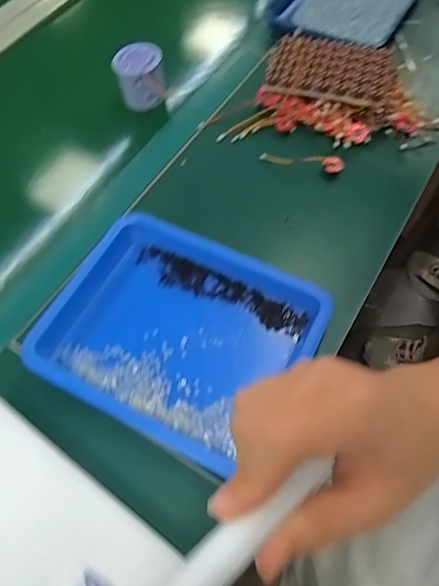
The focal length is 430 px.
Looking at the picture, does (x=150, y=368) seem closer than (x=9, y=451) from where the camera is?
Yes

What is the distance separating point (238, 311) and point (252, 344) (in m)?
0.034

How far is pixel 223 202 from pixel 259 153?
84mm

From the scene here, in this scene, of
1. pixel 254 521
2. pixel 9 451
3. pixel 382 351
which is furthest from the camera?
pixel 382 351

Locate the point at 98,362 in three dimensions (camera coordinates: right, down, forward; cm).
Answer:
(-10.4, 6.0, 36.6)

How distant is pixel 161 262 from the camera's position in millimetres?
414

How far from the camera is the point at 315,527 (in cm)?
16.6

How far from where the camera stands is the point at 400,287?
122.4 centimetres

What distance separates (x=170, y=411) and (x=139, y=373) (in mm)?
43

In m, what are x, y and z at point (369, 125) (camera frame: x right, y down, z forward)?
(0.167, -0.187, 0.486)

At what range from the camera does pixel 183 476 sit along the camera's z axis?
13.29 inches

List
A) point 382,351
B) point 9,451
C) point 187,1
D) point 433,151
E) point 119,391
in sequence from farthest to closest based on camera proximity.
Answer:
point 187,1 → point 382,351 → point 433,151 → point 9,451 → point 119,391

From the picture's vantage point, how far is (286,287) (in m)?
0.378

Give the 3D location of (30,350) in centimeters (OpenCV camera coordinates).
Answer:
(-15.6, 4.7, 35.1)

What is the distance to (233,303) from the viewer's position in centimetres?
39.0

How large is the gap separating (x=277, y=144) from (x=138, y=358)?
0.948ft

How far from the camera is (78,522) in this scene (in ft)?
1.425

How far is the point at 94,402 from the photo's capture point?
0.327m

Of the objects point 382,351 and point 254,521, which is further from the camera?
point 382,351

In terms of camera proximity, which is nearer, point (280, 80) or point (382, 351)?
point (280, 80)

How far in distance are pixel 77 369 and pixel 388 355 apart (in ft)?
3.022

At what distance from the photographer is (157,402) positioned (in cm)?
34.7

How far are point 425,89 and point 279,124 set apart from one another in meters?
0.193
